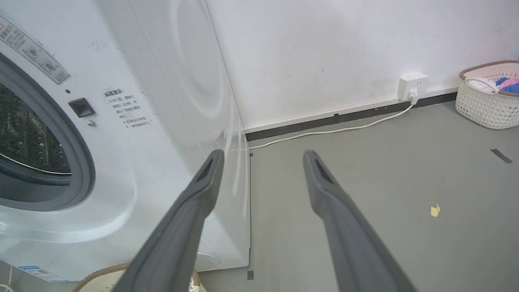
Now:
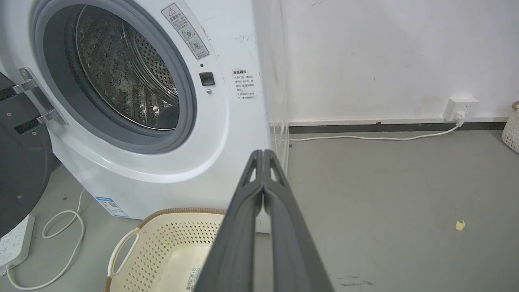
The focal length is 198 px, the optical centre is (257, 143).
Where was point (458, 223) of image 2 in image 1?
[432, 208]
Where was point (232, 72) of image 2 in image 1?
[104, 94]
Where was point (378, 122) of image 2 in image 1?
[336, 114]
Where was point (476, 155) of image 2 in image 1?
[435, 131]
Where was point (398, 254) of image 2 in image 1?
hidden
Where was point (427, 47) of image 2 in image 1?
[369, 29]
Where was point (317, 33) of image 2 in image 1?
[253, 30]
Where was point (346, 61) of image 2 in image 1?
[290, 55]
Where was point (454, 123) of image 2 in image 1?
[408, 102]
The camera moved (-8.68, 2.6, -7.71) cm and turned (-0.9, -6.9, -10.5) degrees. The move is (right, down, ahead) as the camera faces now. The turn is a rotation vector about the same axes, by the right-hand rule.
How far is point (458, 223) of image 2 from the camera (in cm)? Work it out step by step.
Match in image 1: (432, 208)
Lens distortion: too large to triangulate
Estimated depth: about 53.4 cm
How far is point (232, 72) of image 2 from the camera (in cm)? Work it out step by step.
Match in image 1: (104, 94)
Lens distortion: small
With the camera's turn undone = (104, 94) rotated by (0.9, 6.9, 10.5) degrees = (149, 71)
Shift in x = 149 - 232 = -83 px
Pixels from centre = 149 - 257 = -108 px
Depth = (focal length * move right - pixels from centre * move ahead) / shift = (198 * (-8.68) - (-108) * (-7.71)) / (-83) = (-1718.64 - 832.68) / (-83) = -2551.32 / (-83) = 30.7 cm
